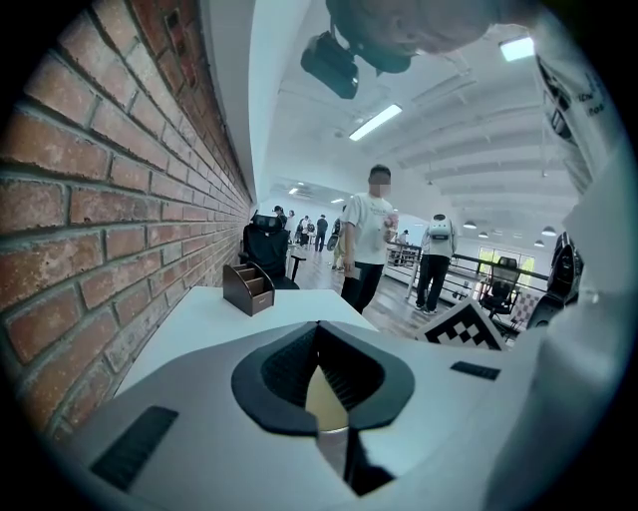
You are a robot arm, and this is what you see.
<question>Checking: how far is the point at (254, 226) from my camera right now, in metres? Roughly is fine.</question>
<answer>1.5 metres</answer>
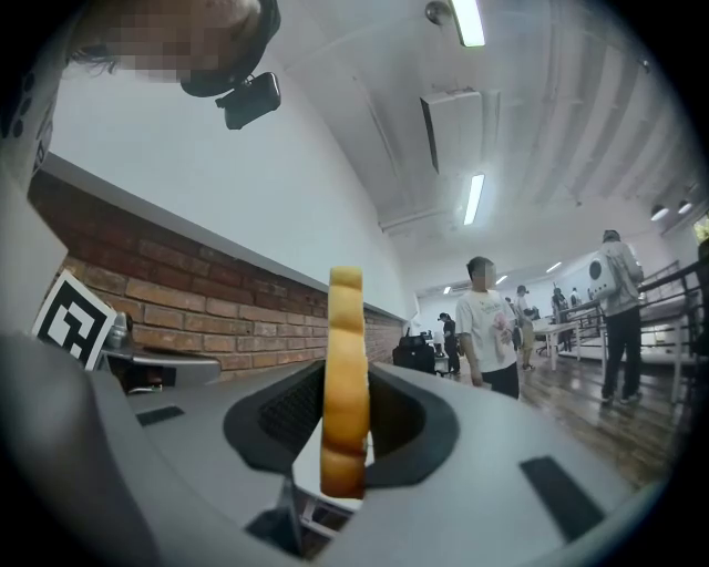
<question>Checking: how far is the point at (340, 388) from my camera right now, in metres? Roughly is fine.</question>
<answer>0.1 metres</answer>
